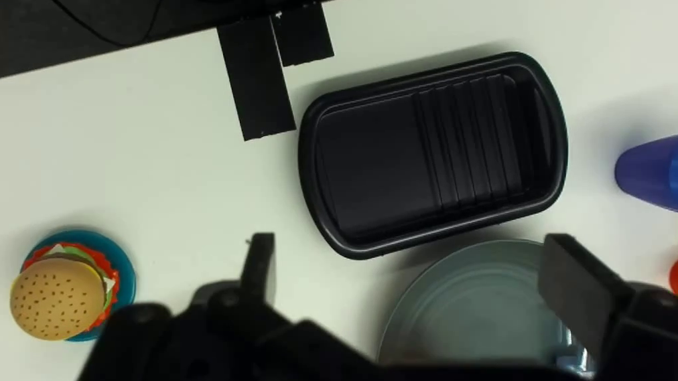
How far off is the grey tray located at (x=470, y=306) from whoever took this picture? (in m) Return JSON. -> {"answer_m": 0.507}
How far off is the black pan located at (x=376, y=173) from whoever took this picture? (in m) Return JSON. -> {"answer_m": 0.486}
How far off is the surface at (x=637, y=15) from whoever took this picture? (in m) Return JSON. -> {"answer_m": 0.517}
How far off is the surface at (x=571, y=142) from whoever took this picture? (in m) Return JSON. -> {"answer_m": 0.516}
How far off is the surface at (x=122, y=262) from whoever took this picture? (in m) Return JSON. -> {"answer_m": 0.441}
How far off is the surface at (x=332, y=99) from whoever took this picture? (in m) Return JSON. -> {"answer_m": 0.456}
